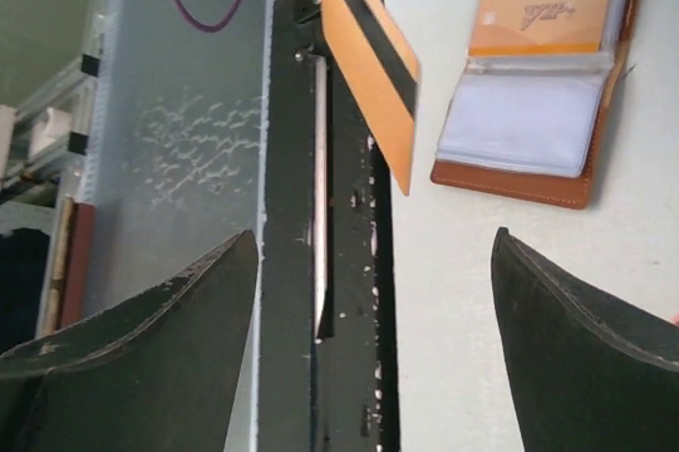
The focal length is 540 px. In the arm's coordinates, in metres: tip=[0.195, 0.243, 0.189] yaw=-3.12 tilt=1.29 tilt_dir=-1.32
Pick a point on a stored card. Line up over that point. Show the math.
Stored card: pixel (541, 8)
Where the gripper would land: (586, 302)
Gap right in the image ≈ 0.001 m
Gap up in the image ≈ 0.173 m
Image right, in the arm's axes = (cos(yaw), sin(yaw)) = (cos(-3.12), sin(-3.12)) = (-1.000, -0.022)
Image up, in the arm's axes = (-sin(yaw), cos(yaw)) = (0.022, -1.000)
Move = gap right × image right + gap up × image up = 0.001 × (-1.000, -0.022) + 0.173 × (0.022, -1.000) = (0.003, -0.173) m
New position = tip + move = (0.195, 0.243) + (0.003, -0.173) = (0.198, 0.070) m
Length of the move = √(0.003² + (-0.173)²) = 0.173 m
Lined up to begin with (within 0.02 m)? 0.173 ≥ 0.02, so no
